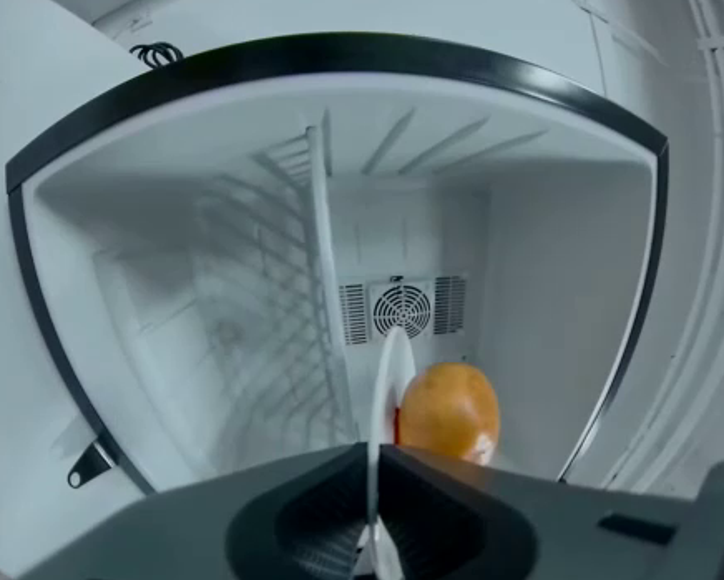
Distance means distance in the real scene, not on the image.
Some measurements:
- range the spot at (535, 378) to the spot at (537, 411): 0.04 m
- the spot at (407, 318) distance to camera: 0.34 m
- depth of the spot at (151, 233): 0.19 m
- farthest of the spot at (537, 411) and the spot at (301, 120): the spot at (537, 411)
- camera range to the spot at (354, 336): 0.35 m
